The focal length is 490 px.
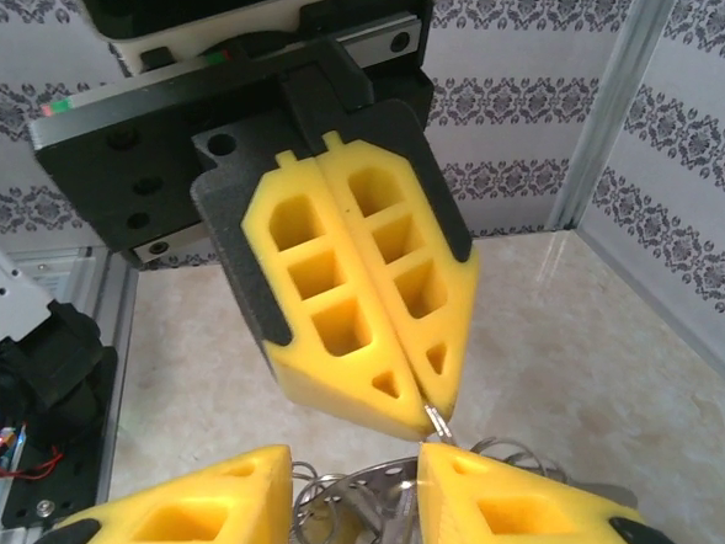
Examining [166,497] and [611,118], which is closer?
[166,497]

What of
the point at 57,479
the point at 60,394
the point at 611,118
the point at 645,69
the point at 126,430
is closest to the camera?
the point at 60,394

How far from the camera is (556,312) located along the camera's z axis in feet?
2.215

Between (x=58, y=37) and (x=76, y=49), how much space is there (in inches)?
0.79

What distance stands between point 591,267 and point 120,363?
68.4 centimetres

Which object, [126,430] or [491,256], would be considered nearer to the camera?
[126,430]

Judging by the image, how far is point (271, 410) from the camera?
51.4 centimetres

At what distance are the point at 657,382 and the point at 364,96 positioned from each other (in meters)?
0.622

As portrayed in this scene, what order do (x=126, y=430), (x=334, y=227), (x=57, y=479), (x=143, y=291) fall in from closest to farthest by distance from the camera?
(x=334, y=227), (x=57, y=479), (x=126, y=430), (x=143, y=291)

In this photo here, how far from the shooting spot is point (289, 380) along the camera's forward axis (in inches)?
4.04

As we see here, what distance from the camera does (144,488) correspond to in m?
0.436

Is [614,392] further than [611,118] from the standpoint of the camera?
No

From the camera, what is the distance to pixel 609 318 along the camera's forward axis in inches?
26.54

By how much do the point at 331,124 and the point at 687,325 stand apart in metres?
0.741

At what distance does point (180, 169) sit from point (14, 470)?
0.476 meters

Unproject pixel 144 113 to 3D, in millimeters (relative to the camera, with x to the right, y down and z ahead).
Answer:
(-45, -33, 100)

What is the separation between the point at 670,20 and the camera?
0.680 meters

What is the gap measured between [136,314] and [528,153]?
0.649 meters

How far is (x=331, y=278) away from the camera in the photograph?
107mm

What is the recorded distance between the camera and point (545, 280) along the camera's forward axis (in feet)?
2.401

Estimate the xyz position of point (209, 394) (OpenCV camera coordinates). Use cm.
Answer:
(-16.7, 13.4, 52.4)

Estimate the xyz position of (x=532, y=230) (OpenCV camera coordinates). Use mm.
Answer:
(321, -77, 922)

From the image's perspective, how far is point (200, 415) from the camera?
1.646 feet
